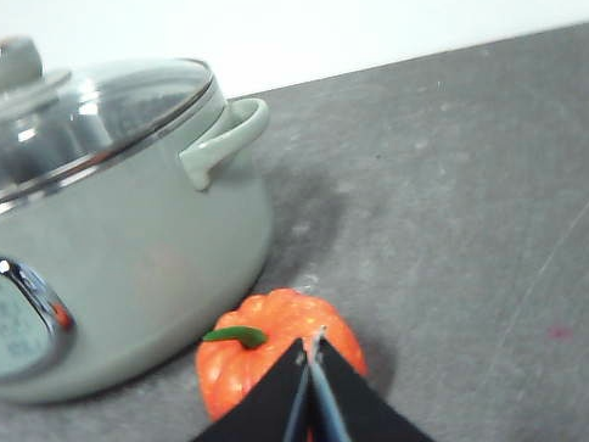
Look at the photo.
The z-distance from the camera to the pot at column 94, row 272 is 28.8 cm.
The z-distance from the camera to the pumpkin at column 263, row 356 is 24.8 cm.
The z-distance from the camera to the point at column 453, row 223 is 38.5 cm.
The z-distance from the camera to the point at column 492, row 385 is 25.9 cm.
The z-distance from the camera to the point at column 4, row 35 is 88.0 cm.
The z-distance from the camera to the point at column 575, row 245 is 32.6 cm.
